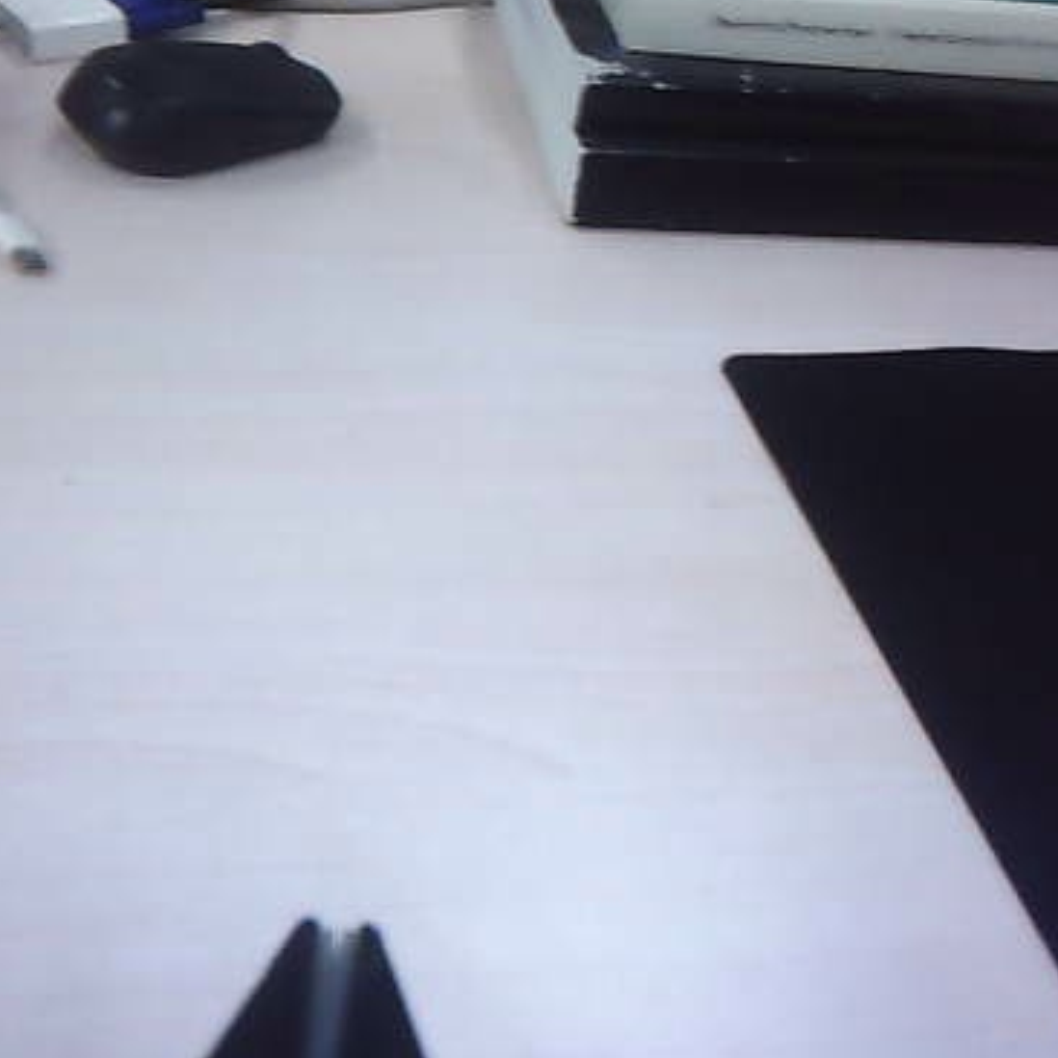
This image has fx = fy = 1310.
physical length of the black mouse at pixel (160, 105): 0.094 metres.
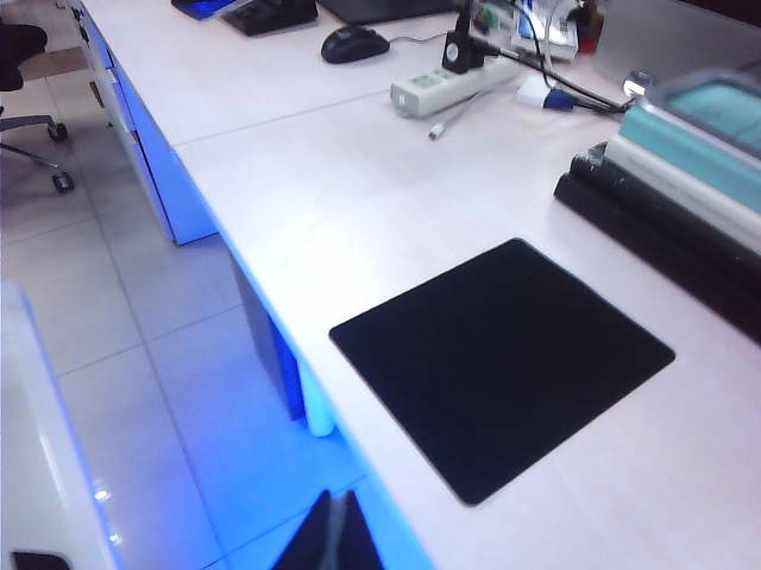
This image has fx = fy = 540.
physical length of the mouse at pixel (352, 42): 0.095 metres.
